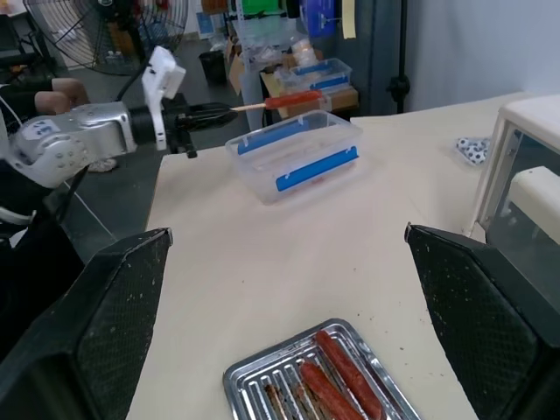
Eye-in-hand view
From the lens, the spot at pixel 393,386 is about 28.8 cm away.
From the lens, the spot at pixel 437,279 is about 8.5 cm away.
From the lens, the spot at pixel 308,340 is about 33.8 cm away.
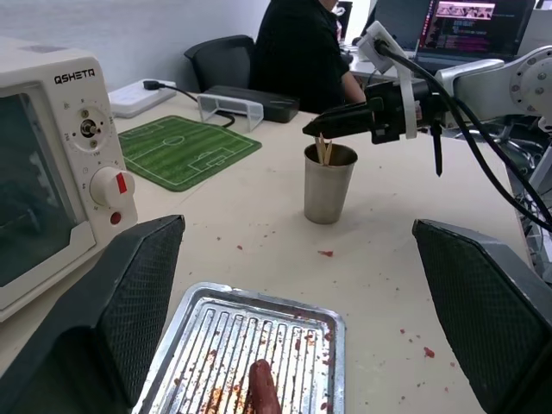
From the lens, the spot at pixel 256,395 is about 21.7 cm away.
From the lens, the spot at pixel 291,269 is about 33.7 cm away.
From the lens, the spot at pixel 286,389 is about 23.1 cm away.
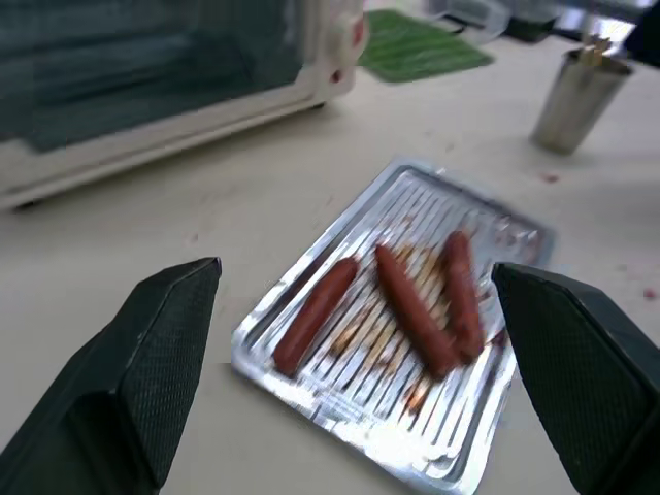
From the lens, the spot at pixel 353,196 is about 31.7 cm away.
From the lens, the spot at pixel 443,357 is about 20.8 cm away.
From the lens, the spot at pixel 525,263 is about 27.7 cm away.
